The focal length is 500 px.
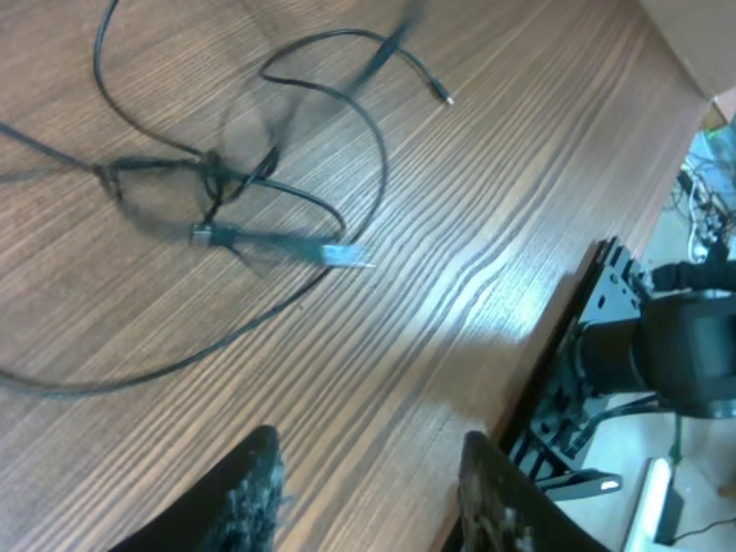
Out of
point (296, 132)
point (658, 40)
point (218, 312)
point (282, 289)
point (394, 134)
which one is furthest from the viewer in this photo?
point (658, 40)

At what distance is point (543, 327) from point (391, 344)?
6.58 inches

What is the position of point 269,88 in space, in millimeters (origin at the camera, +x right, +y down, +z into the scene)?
(-76, -145, 386)

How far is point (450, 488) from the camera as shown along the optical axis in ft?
1.251

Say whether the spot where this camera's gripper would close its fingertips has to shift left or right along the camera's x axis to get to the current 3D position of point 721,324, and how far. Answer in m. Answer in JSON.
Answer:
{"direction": "right", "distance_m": 0.237}

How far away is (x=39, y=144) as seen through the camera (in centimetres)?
30.3

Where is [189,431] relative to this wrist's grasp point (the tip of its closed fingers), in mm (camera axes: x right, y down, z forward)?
(-110, 61, 210)

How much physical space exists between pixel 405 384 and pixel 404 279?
0.272 feet

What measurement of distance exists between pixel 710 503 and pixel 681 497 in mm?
178

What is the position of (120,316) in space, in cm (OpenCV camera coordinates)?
(-15.0, 2.5, 30.2)

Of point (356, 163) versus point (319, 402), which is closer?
point (319, 402)

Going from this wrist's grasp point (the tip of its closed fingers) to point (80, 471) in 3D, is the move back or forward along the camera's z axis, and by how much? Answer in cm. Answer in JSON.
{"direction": "forward", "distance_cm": 18.0}

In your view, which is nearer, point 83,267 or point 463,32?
point 83,267

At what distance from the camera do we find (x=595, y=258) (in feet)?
1.708

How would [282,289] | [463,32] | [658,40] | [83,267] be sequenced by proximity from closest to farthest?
[83,267] → [282,289] → [463,32] → [658,40]

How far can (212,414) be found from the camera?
0.314 meters

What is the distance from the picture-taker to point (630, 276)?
506 millimetres

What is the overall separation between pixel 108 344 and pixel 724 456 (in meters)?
2.306

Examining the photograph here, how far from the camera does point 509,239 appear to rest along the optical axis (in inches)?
18.47

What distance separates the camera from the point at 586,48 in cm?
60.3

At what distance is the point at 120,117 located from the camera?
0.329m

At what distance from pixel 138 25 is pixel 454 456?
39.4cm

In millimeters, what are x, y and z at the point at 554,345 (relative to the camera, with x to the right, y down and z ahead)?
(177, 66, 468)

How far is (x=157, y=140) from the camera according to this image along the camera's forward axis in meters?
0.337

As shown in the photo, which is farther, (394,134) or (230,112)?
(394,134)

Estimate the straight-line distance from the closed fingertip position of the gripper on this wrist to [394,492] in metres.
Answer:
0.292

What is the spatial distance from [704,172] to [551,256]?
227.2 centimetres
